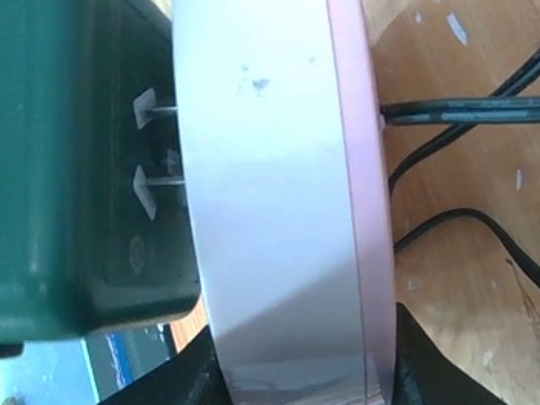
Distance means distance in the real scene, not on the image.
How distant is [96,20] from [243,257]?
37 millimetres

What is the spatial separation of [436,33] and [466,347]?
2.98 inches

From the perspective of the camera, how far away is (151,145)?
10.3 centimetres

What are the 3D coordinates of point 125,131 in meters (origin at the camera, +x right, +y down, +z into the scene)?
(-0.020, -0.010, 0.097)

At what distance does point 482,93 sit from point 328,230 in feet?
0.23

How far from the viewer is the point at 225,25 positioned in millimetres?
96

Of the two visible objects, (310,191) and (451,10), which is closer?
(310,191)

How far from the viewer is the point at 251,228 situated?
0.09m

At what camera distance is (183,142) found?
0.09 meters

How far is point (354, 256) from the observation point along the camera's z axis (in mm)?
93

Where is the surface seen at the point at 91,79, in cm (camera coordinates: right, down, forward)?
(-2.3, -1.6, 9.1)

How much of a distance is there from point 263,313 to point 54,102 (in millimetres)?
40

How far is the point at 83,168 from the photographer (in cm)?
8.9

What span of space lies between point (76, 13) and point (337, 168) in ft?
0.13

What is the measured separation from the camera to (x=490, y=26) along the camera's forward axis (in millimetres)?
141

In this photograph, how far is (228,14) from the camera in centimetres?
9.6

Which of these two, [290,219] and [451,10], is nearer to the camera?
[290,219]

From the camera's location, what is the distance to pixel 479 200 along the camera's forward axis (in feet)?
0.49

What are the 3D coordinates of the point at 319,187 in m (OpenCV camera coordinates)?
(0.007, -0.002, 0.091)

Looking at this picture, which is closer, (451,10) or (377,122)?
(377,122)
